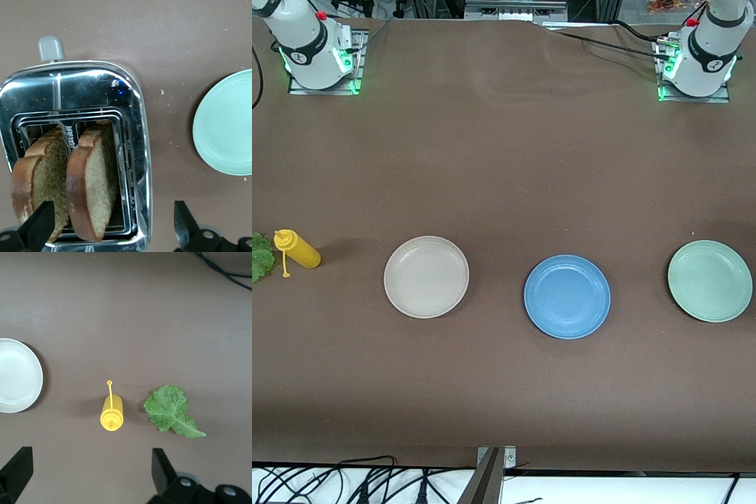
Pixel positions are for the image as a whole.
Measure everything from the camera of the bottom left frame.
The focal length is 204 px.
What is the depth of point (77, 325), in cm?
52.9
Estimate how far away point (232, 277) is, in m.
0.489
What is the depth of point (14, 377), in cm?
55.3
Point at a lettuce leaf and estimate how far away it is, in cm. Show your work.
Pixel: (169, 411)
Opposite edges: (158, 388), (181, 435)
Span in pixels = sqrt((181 - 158)^2 + (435 - 388)^2) = 52 px
Real span ≈ 13.8 cm
Depth = focal length * real span / span in pixels = 204 * 13.8 / 52 = 54.1 cm
